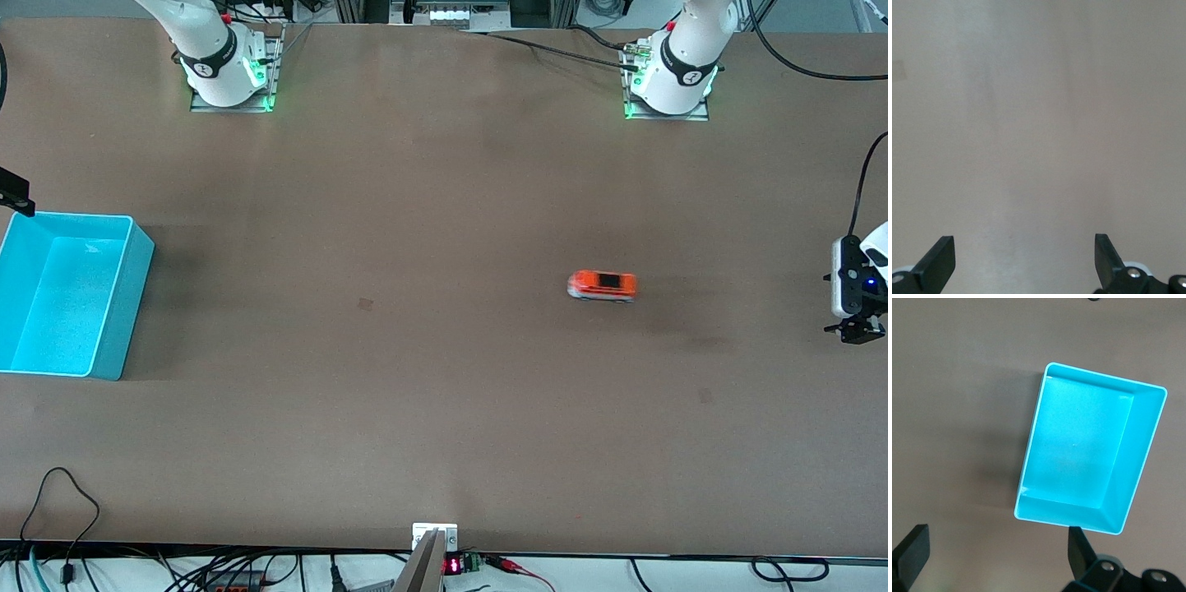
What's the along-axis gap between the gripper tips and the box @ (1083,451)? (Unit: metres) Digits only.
0.406
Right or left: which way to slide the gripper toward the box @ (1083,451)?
right
